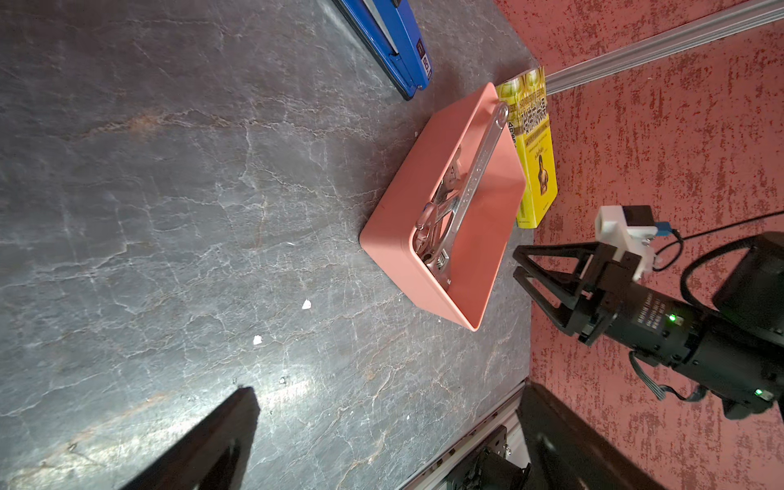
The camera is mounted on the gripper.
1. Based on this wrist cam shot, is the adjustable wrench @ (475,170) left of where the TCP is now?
Nope.
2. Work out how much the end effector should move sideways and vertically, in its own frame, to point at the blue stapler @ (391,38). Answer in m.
0.002 m right and 0.139 m up.
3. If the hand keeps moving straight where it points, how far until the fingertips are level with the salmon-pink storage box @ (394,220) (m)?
0.186 m.
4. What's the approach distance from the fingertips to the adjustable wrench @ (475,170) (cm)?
24.3 cm.
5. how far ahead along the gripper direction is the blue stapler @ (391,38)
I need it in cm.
29.6 cm.
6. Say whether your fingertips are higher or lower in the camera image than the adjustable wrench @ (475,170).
Lower.
